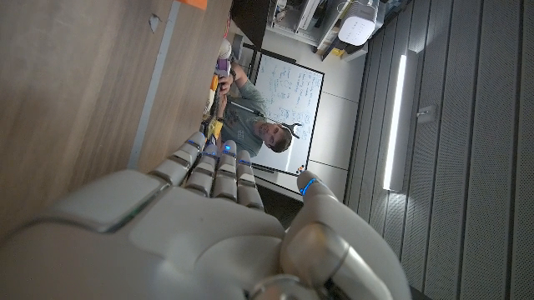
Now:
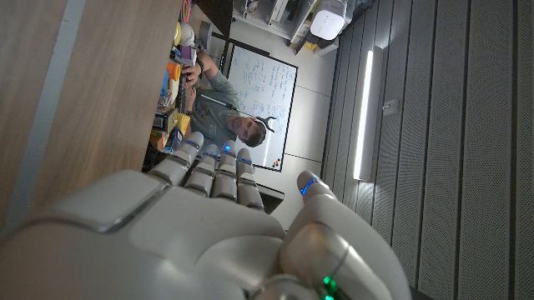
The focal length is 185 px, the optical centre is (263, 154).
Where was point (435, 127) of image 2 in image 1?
[481, 137]
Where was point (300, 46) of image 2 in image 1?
[327, 52]
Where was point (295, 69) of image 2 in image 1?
[322, 75]
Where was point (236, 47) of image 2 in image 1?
[263, 56]
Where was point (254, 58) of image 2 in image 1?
[280, 66]
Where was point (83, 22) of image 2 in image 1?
[168, 53]
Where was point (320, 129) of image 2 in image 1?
[347, 136]
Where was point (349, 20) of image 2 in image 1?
[380, 24]
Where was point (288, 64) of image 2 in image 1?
[314, 71]
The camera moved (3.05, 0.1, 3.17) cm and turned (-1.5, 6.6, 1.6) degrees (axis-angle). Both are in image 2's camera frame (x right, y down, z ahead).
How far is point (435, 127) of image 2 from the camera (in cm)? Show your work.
Same point in image 1: (481, 137)
Lens distortion: small
Without the rotation = (481, 137) rotated by (1.5, -6.6, -1.6) degrees = (436, 129)
Shift in y = 129 - 127 = 2 px, too small to triangulate
Depth ~ 129.8 cm
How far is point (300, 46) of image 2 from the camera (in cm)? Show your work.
Same point in image 1: (327, 52)
Lens distortion: small, but non-square pixels can throw off triangulation
Depth ~ 230.1 cm
